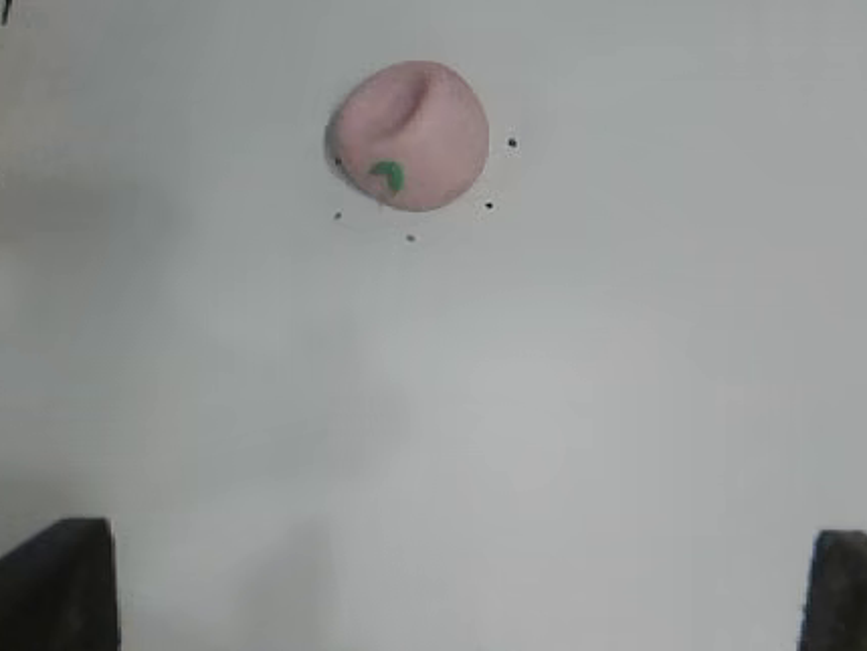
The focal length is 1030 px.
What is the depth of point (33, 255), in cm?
44.8
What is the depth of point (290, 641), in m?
0.379
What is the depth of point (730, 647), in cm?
37.6
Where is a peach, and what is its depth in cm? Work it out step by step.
Position in the image: (409, 134)
Endpoints: (359, 85), (466, 193)
Size in pixels = √((466 - 359)² + (193 - 85)²) = 152 px
Physical size ≈ 6.4 cm
Depth = focal length × physical size / size in pixels = 1030 × 6.4 / 152 = 43.4 cm
